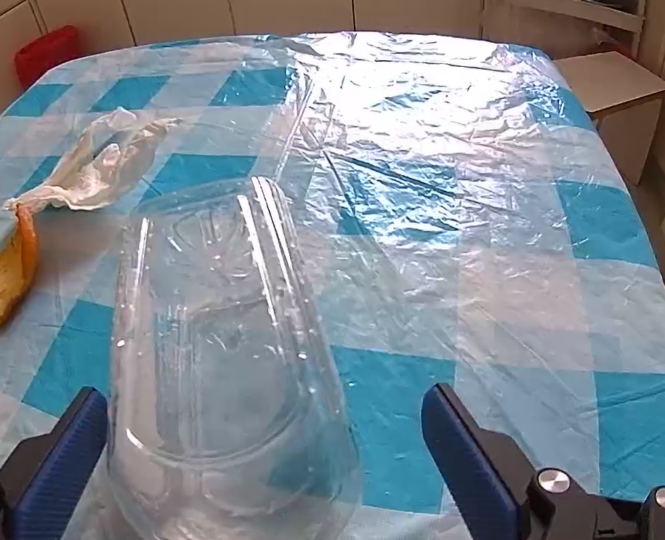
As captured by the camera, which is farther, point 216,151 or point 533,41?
point 533,41

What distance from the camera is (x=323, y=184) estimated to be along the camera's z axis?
0.224 meters

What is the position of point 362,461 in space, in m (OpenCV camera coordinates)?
(0.011, 0.060, 0.133)

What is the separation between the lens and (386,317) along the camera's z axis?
17.1 centimetres

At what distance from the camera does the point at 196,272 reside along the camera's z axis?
0.165 meters

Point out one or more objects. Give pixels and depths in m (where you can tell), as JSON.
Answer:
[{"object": "clear bottle", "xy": [226, 370]}, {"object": "wad", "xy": [102, 166], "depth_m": 0.225}]

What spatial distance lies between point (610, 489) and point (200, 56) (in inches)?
15.99

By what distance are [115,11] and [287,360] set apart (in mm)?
1516

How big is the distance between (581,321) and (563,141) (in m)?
0.133

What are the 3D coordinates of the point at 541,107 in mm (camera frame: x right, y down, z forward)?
(146, -109, 268)

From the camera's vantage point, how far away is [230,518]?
11.0 centimetres

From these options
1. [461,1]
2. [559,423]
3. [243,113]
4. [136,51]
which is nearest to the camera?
[559,423]

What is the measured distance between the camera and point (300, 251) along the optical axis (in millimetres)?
195

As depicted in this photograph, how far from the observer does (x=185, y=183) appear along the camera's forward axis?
0.764 feet

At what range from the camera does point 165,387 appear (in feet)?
0.435

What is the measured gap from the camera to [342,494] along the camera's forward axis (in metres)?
0.123

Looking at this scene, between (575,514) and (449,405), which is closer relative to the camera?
(575,514)

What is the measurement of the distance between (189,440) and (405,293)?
9.9 cm
